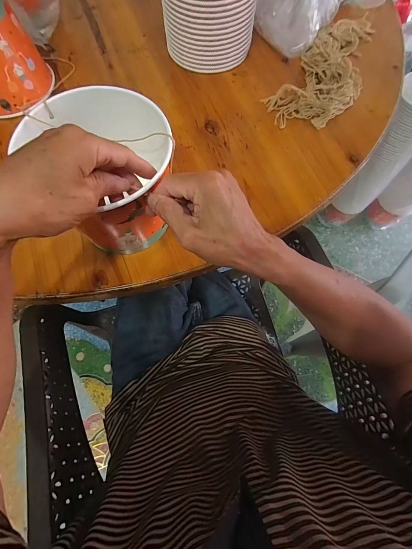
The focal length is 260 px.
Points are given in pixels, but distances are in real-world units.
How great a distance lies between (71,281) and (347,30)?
0.680 meters

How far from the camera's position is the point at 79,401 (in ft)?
3.189

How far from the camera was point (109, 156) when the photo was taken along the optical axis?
215mm

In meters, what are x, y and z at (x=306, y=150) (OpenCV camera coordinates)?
(0.168, -0.207, 0.441)

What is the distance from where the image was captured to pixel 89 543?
20.8 centimetres

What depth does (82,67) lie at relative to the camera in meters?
0.503

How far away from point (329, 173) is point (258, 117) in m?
0.160

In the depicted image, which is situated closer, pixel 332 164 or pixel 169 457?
pixel 169 457

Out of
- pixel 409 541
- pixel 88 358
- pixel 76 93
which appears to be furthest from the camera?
pixel 88 358

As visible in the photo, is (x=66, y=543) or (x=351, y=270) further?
(x=351, y=270)

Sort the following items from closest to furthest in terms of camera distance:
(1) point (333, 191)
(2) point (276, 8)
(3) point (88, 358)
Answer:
(1) point (333, 191) < (2) point (276, 8) < (3) point (88, 358)

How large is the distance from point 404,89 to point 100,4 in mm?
772

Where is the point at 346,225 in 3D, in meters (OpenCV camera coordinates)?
(0.680, -0.235, 1.273)

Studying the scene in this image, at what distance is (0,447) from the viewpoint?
22.10 inches

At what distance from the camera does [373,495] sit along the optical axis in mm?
211

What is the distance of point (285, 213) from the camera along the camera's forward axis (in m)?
0.401

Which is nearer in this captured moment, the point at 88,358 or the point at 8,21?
the point at 8,21

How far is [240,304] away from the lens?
52.4 centimetres

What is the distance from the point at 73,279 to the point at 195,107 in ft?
1.195

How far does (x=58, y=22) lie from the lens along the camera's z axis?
544 millimetres

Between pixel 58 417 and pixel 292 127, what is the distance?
60.9 cm

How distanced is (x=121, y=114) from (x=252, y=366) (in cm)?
39.4

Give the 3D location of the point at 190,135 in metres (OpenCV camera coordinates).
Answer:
(-0.027, -0.237, 0.450)
